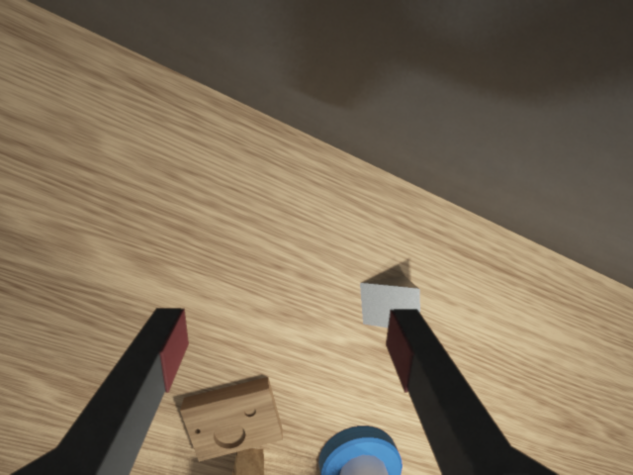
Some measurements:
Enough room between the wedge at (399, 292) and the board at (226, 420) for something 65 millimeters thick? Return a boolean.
true

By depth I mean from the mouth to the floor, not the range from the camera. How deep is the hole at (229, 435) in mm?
6

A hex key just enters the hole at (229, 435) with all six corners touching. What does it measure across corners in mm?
32

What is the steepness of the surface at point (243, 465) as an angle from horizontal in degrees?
90

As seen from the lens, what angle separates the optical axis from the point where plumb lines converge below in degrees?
17

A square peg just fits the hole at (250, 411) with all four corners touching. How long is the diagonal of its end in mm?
12

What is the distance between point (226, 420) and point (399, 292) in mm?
209

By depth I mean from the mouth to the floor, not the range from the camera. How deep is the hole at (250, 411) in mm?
4

